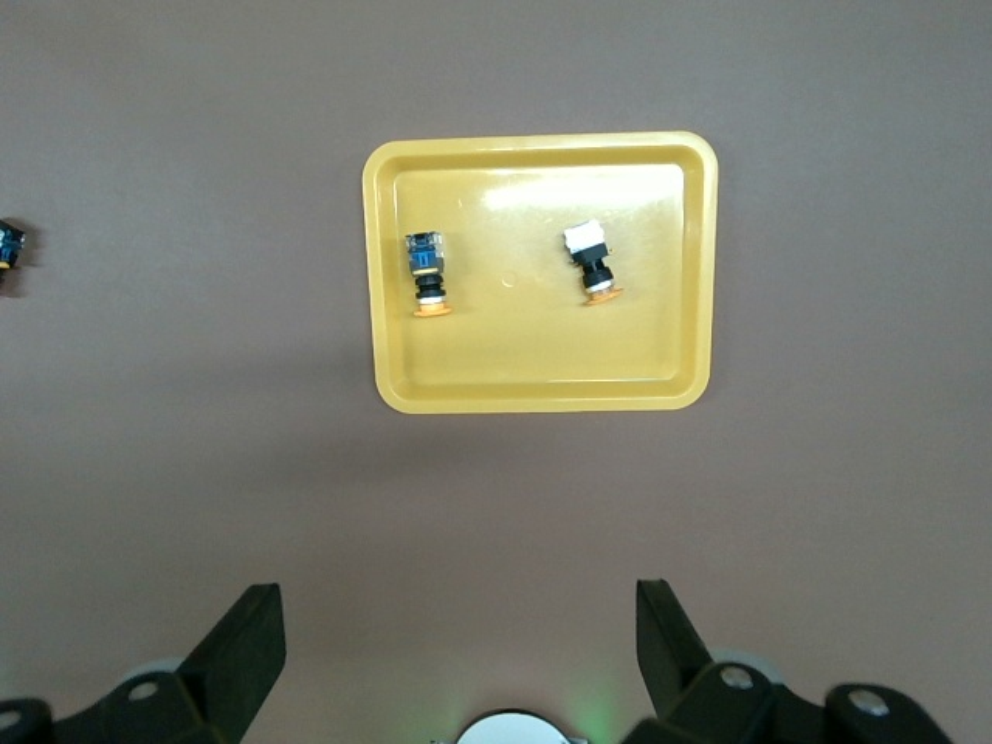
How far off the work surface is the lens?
611 millimeters

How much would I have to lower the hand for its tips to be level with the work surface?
463 millimeters

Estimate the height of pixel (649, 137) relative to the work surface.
17 millimeters

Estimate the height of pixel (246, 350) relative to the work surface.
0 millimeters

